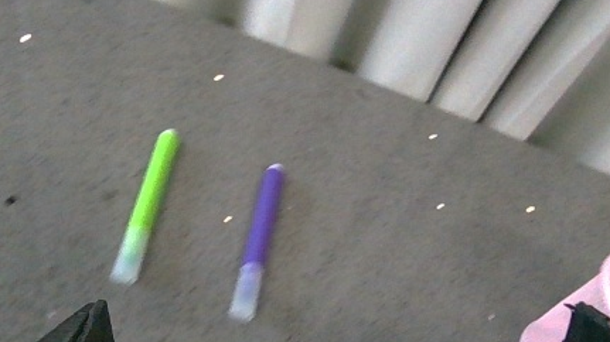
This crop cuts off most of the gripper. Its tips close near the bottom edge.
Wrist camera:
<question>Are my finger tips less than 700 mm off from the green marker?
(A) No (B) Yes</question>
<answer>(B) Yes</answer>
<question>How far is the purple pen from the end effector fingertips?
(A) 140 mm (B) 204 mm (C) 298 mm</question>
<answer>(C) 298 mm</answer>
